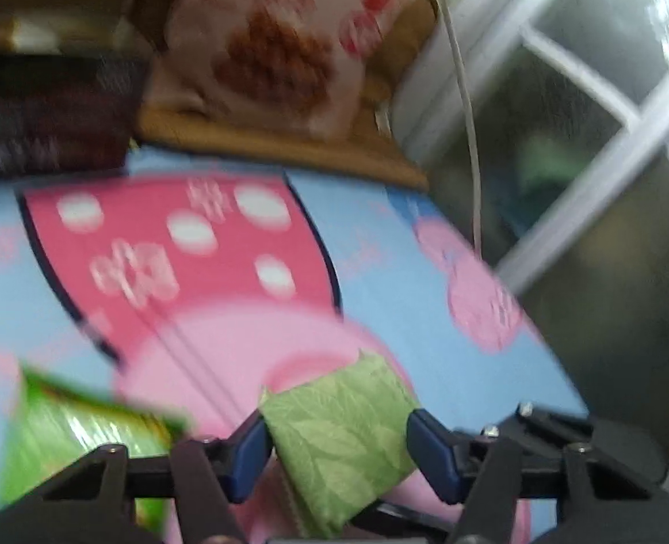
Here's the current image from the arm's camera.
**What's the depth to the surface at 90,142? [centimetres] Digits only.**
21.8

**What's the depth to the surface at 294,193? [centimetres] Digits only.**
32.4

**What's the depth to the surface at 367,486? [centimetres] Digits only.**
12.9

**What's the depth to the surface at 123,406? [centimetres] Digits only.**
13.0

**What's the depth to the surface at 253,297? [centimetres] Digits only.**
22.3

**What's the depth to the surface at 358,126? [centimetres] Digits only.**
51.8

